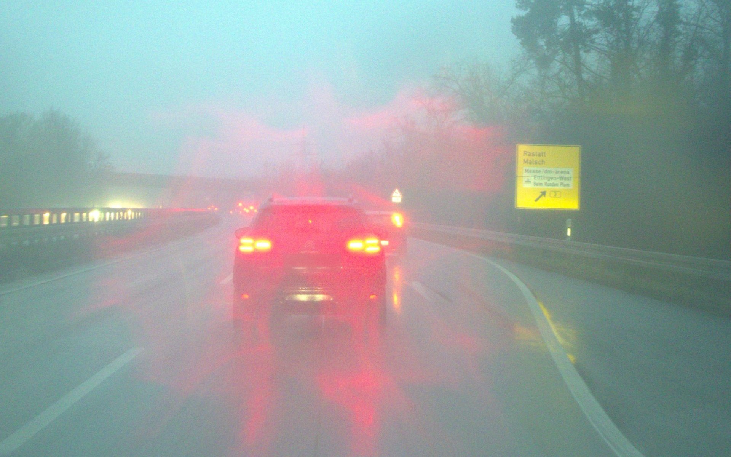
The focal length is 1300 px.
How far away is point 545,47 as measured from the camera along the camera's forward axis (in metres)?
44.8

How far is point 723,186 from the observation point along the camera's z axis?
1741 inches

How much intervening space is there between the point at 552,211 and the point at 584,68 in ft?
16.4

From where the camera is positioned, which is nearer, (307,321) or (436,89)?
(307,321)

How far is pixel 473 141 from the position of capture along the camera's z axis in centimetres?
4525

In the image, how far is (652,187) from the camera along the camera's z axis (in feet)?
147

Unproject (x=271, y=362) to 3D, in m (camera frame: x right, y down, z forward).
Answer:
(-0.99, 1.49, 14.04)

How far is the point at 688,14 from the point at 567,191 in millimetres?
7157

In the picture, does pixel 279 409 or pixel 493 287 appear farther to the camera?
pixel 493 287

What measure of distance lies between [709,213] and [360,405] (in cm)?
3244

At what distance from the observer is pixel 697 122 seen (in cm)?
4425

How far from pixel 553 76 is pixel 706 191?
6.48 metres

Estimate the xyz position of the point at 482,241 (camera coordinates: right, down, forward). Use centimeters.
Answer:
(414, 61, 4523)

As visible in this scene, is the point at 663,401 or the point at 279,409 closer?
the point at 279,409

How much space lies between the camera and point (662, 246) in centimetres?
4461

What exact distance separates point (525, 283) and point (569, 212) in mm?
2901

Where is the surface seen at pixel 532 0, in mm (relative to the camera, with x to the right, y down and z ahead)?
(5794, -7560, 44560)

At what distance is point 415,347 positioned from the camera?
46.3 feet

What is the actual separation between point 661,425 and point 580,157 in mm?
9488

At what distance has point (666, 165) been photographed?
146 feet

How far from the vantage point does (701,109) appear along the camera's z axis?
145 feet
